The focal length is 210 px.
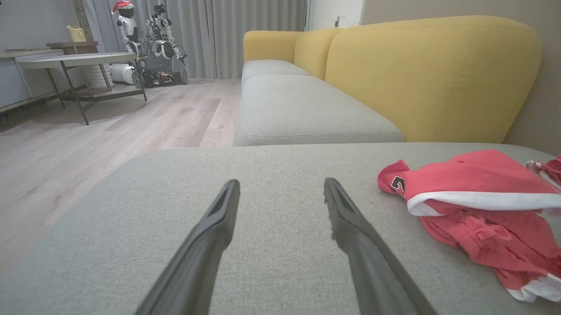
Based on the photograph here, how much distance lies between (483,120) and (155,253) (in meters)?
0.887

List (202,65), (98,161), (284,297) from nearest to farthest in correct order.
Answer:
(284,297) < (98,161) < (202,65)

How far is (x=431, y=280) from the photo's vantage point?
0.214m

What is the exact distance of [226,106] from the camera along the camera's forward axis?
6.907 feet

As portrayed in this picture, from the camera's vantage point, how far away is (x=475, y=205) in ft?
0.710

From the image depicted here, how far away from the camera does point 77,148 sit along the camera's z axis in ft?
4.139

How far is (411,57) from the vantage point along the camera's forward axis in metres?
0.721

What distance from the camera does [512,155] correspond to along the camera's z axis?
47.2 cm

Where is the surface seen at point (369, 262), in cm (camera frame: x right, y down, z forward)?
(2.7, 3.0, 6.6)

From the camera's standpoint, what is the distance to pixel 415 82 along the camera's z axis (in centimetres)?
70.4

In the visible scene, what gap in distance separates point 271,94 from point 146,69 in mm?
2703

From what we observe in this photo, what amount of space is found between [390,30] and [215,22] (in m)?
3.195

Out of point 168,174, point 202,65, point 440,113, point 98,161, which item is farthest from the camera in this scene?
point 202,65

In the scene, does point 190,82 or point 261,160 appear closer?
point 261,160

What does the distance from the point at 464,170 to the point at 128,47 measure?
12.740ft

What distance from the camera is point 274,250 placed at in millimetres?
240

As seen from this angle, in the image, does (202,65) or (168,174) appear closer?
(168,174)

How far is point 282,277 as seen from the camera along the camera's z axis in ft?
0.706

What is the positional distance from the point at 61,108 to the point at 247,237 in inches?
107.77

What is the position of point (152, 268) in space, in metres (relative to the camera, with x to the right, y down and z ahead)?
(-0.135, 0.108, 0.220)

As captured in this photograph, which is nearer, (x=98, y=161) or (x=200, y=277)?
(x=200, y=277)

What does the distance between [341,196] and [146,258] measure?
23.9 cm

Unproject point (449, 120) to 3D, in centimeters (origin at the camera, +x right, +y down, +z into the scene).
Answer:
(51.2, -14.2, 63.3)
